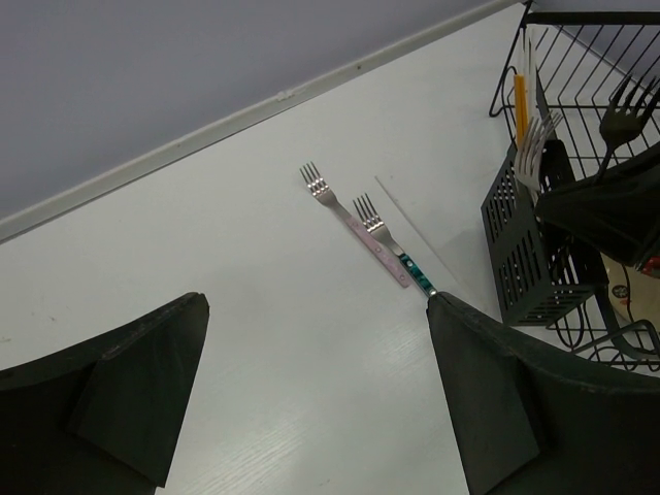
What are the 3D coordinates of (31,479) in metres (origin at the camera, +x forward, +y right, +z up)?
(0.067, -0.051, -0.038)

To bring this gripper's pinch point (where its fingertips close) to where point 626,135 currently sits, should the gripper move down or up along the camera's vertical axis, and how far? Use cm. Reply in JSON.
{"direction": "up", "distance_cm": 9.4}

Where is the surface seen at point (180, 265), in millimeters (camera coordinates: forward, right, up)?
(506, -191, -15)

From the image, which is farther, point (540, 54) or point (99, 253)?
point (540, 54)

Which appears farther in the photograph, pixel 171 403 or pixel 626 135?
pixel 626 135

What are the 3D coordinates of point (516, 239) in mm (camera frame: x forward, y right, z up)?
(395, 180, 13)

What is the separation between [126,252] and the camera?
0.513 meters

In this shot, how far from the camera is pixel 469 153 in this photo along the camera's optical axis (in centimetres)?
59.1

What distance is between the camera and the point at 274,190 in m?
0.558

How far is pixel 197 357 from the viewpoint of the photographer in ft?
0.462

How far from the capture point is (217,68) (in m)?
0.556

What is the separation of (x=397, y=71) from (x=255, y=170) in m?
0.300

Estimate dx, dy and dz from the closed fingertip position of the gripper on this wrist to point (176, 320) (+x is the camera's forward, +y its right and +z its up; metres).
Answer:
(-0.027, -0.042, -0.004)

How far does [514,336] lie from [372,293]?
39.6 centimetres

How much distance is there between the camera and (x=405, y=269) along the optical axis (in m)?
0.506

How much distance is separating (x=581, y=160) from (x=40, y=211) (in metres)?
0.769

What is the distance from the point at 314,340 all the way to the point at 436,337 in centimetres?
33.8

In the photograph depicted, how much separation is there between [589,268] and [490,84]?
0.431m

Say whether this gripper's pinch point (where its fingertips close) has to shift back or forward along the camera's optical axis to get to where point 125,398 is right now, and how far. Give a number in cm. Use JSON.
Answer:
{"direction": "back", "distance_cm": 5.7}

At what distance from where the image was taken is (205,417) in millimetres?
428

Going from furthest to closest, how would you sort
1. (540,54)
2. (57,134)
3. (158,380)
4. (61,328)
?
(540,54), (57,134), (61,328), (158,380)

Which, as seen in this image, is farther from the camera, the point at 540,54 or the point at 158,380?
the point at 540,54

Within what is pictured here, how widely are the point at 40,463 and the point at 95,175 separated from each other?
0.603 meters

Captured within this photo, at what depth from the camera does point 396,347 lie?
464mm

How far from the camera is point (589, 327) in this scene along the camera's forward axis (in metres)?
0.458

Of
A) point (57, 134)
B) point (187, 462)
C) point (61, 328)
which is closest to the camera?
point (187, 462)

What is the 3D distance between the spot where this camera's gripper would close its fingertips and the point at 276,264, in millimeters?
365
